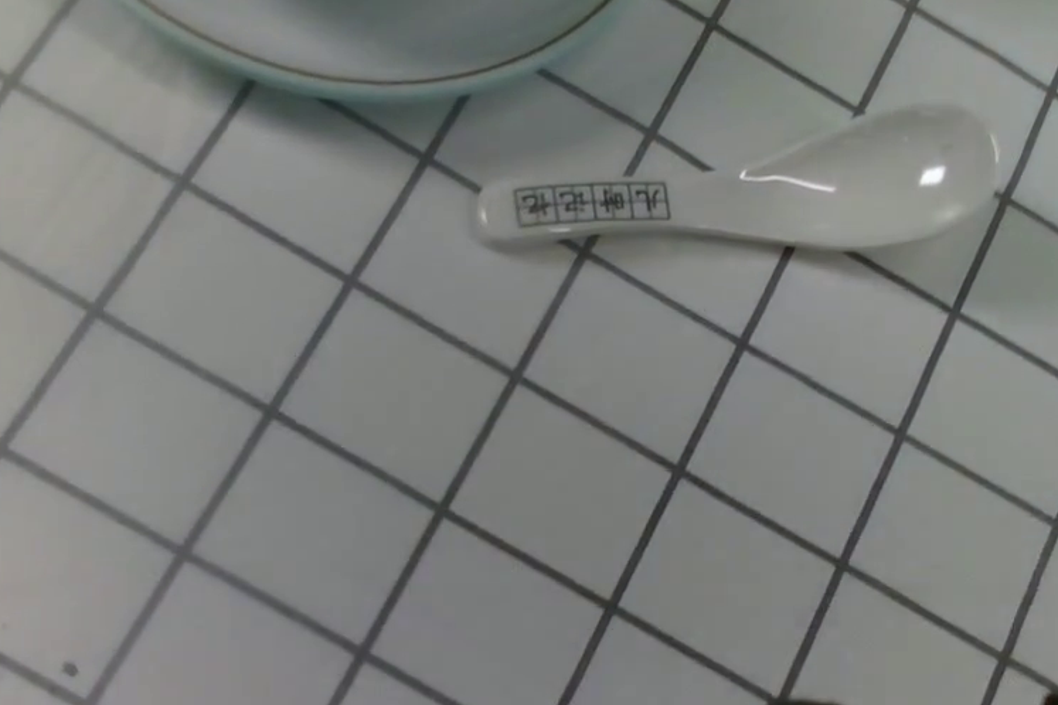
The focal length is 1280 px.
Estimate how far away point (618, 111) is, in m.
0.349
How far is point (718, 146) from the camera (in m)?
0.353
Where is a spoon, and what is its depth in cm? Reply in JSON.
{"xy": [880, 183], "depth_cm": 34.0}
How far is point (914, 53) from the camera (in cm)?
37.2
